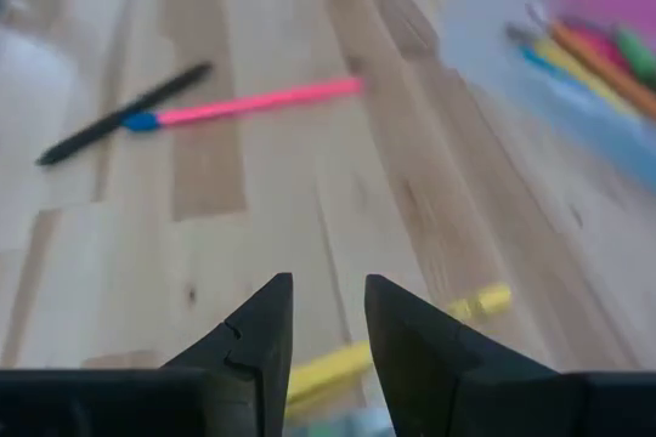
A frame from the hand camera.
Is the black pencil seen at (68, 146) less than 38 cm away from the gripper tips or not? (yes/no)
yes
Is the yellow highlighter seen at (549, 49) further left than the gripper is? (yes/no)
no
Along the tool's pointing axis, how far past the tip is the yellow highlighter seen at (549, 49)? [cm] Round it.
~20 cm
